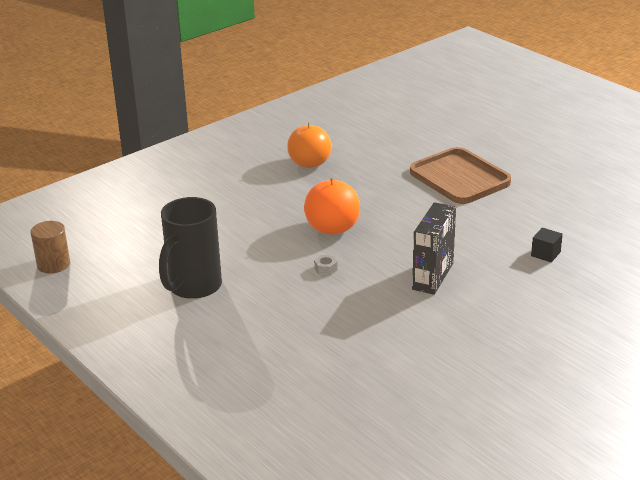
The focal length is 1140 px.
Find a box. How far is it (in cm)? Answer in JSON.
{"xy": [433, 248], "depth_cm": 136.2}
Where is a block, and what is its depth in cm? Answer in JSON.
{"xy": [546, 244], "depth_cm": 144.3}
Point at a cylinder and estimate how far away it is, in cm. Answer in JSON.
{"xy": [50, 247], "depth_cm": 143.4}
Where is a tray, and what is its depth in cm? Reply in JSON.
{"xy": [460, 175], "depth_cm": 163.7}
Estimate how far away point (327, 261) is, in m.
1.45
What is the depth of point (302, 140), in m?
1.64
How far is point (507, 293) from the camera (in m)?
1.40
